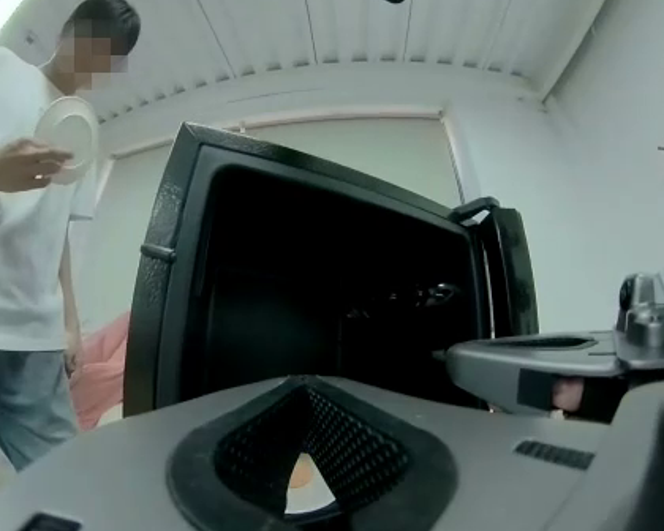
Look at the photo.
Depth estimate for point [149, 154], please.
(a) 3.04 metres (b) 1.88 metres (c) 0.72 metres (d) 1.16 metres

b

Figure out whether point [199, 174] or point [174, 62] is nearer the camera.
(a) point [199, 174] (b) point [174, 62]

a

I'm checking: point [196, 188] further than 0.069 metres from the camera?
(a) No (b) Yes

b

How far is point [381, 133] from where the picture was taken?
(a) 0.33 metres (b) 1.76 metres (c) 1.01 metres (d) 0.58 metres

b

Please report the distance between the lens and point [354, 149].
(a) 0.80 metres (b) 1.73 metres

b

